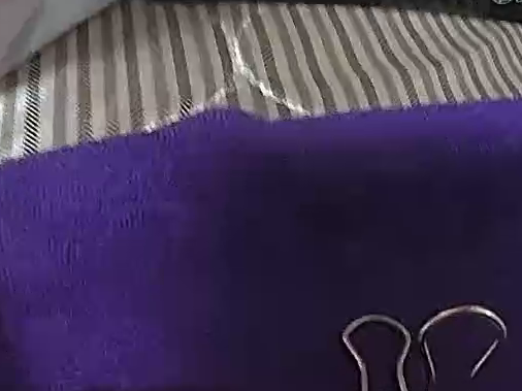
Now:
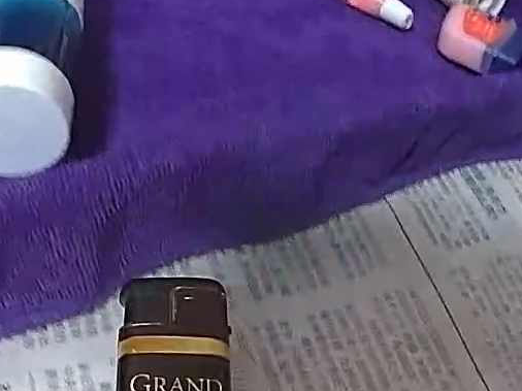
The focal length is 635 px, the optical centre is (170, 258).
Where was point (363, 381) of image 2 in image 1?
out of view
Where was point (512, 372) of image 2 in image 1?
out of view
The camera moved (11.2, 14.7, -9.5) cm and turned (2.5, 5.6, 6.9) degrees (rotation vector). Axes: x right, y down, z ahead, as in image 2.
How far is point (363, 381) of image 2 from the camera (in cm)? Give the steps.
Same point in image 1: out of view, so can't triangulate
Depth by eye ≈ 15.1 cm
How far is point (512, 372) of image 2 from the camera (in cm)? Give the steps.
Same point in image 1: out of view, so can't triangulate
Depth by eye ≈ 15.3 cm
